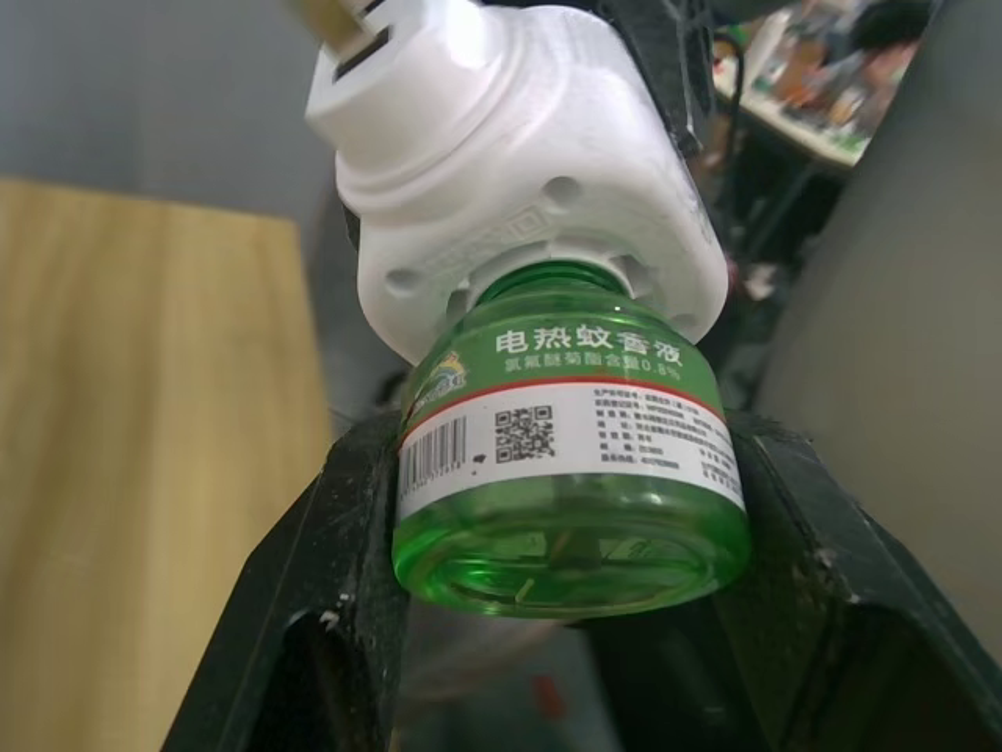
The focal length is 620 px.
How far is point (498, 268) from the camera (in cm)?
8.9
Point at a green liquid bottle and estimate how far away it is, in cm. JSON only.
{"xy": [569, 486], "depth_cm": 5.9}
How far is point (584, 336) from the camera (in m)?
0.07
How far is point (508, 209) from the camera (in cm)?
8.3
